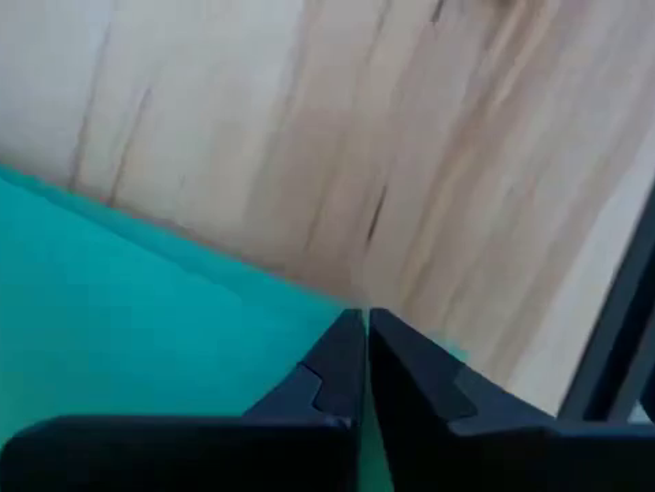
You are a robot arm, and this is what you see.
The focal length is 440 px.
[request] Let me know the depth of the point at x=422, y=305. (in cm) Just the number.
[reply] 12.8
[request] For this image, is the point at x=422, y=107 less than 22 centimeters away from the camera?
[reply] yes
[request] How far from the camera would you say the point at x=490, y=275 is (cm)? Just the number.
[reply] 12.7
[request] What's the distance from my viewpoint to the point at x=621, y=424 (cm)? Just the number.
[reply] 3.6
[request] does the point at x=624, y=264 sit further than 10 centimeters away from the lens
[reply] yes
